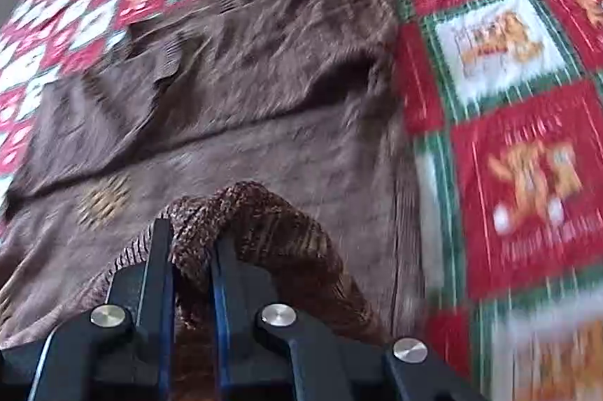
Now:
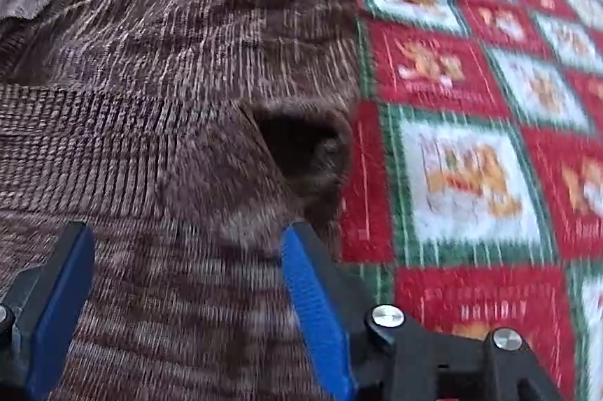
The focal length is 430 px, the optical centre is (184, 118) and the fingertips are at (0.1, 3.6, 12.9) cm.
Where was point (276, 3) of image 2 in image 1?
out of view
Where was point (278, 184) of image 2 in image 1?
[356, 106]
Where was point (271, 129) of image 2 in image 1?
[344, 74]
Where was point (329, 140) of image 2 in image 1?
[373, 66]
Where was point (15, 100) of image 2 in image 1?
[187, 131]
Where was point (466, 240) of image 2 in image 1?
[499, 89]
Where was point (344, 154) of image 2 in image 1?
[385, 71]
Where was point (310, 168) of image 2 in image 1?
[369, 87]
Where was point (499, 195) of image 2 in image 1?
[521, 45]
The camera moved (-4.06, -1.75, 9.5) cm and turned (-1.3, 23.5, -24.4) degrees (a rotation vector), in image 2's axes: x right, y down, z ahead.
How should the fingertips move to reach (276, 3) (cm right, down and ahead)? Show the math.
Match in image 1: out of view, so can't triangulate
Depth ~ 24.5 cm
Right of the camera ~ 5.5 cm
Down from the camera ~ -6.8 cm
Offset = (right, down, depth) - fingertips = (5.5, -6.8, 24.5) - (0.1, 3.6, 12.9) = (5.4, -10.4, 11.6) cm
Between the fingers? no
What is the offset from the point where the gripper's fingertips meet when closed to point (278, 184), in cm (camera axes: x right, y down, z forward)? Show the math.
Match in image 1: (356, 106)
Lens distortion: small
Corrected for the turn = (356, 106) rotated by (1.3, -23.5, 24.4) degrees = (169, 129)
Parallax in x = 169 - 278 = -109 px
Pixels from centre = 169 - 184 = -15 px
Depth = (focal length * move right - pixels from centre * move ahead) / parallax = (430 * (-4.06) - (-15) * 9.5) / (-109) = (-1745.8 - (-142.5)) / (-109) = -1603.3 / (-109) = 14.7 cm
Right of the camera = (x - centre x) * depth / focal length = (278 - 184) * 14.7 / 430 = 3.2 cm
Down from the camera = (y - centre y) * depth / focal length = (184 - 118) * 14.7 / 430 = 2.3 cm
Offset = (right, down, depth) - fingertips = (3.2, 2.3, 14.7) - (0.1, 3.6, 12.9) = (3.1, -1.3, 1.8) cm
Between the fingers? no
